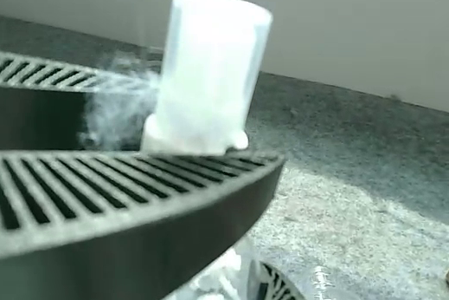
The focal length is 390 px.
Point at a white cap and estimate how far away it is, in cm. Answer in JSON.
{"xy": [217, 31], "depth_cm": 6.8}
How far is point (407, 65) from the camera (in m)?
0.383
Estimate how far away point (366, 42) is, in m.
0.387
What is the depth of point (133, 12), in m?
0.480
